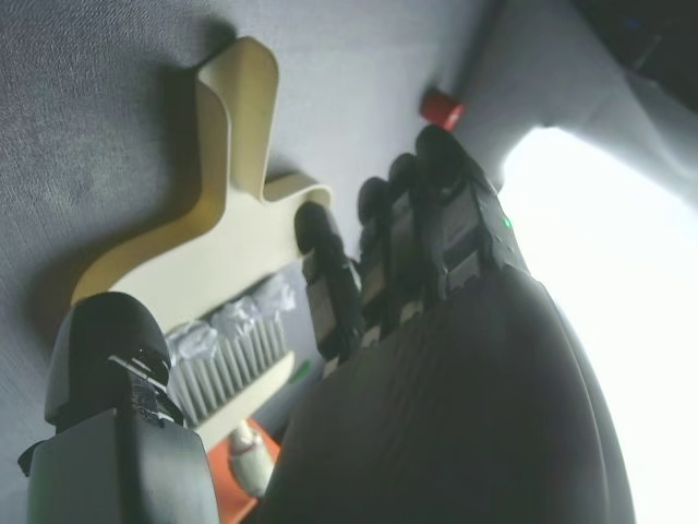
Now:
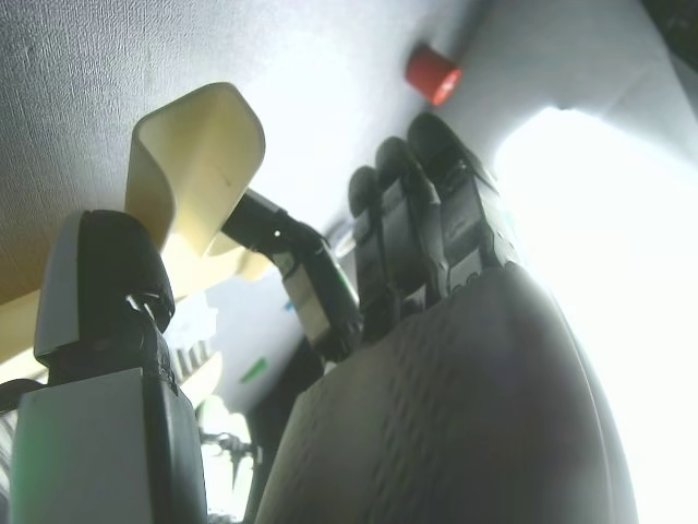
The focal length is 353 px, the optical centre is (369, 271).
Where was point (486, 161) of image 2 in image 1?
[490, 172]
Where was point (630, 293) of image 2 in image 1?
[624, 273]
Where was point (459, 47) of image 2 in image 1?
[460, 86]
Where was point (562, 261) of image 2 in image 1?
[563, 251]
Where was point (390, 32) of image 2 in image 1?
[409, 84]
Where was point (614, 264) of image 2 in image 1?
[607, 250]
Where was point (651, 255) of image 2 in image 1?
[636, 239]
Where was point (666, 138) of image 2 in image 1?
[632, 143]
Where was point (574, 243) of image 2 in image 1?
[571, 235]
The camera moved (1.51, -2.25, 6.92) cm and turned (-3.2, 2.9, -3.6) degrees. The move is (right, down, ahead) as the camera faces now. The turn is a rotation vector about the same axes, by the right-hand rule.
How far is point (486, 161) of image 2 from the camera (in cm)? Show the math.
In image 1: (490, 172)
Lens distortion: small
Corrected for the turn = (490, 172) rotated by (3.2, -2.9, 3.6) degrees = (479, 160)
Disparity in x = 479 - 486 = -7 px, too small to triangulate
Depth: about 33.7 cm
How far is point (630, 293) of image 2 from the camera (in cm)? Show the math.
In image 1: (624, 273)
Lens distortion: small
Corrected for the turn = (624, 273) rotated by (3.2, -2.9, 3.6) degrees = (598, 268)
Disparity in x = 598 - 630 = -32 px
Pixels from centre = 598 - 369 = 229 px
Depth = (focal length * move right - pixels from centre * move ahead) / disparity = (353 * 1.51 - 229 * 6.92) / (-32) = (533.03 - 1584.68) / (-32) = -1051.65 / (-32) = 32.9 cm
